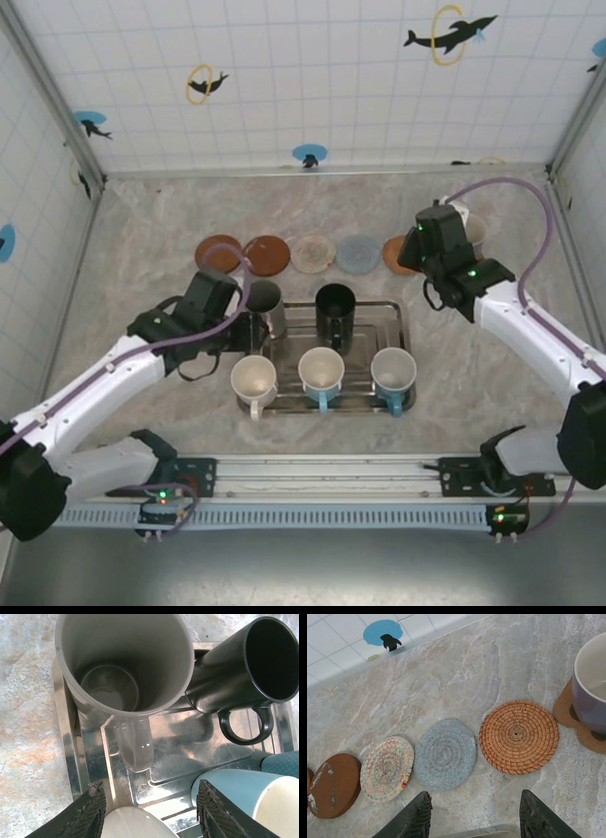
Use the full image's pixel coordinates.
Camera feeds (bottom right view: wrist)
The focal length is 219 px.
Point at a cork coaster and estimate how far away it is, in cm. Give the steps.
Position in the image: (566, 703)
Edge pixels: (560, 693), (599, 753)
Apparent span = √((599 − 560)² + (753 − 693)²) = 72 px
Actual span ≈ 9.2 cm
Distance from the camera = focal length × actual span / apparent span = 219 × 9.2 / 72 = 28.0 cm
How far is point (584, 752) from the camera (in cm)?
26.5
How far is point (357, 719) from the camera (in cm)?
43.1
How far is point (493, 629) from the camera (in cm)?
40.3
